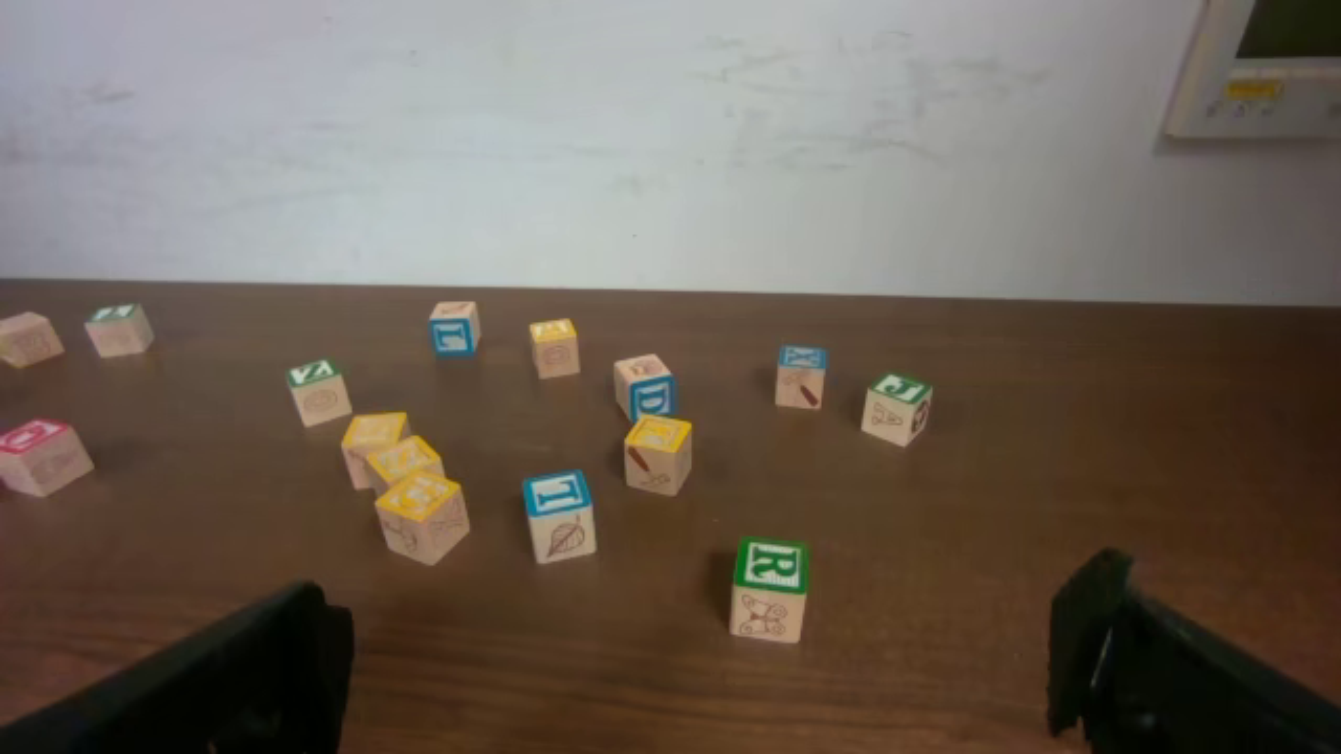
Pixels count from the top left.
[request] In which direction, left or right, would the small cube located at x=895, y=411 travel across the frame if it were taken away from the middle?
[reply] right
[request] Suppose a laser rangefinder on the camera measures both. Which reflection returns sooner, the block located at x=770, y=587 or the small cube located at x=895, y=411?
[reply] the block
